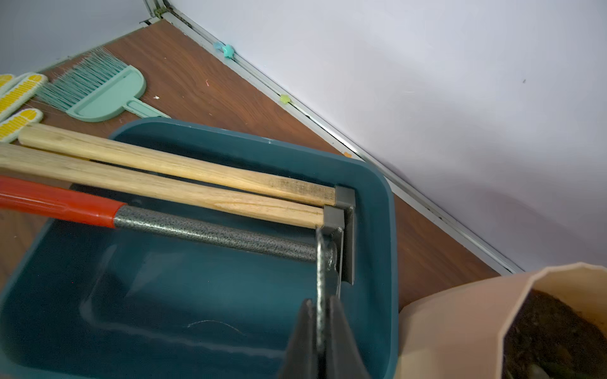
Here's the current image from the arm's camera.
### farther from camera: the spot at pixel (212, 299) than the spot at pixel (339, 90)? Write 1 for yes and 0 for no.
0

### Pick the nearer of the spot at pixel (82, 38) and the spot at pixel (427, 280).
the spot at pixel (427, 280)

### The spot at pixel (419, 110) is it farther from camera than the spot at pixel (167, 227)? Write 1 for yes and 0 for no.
1

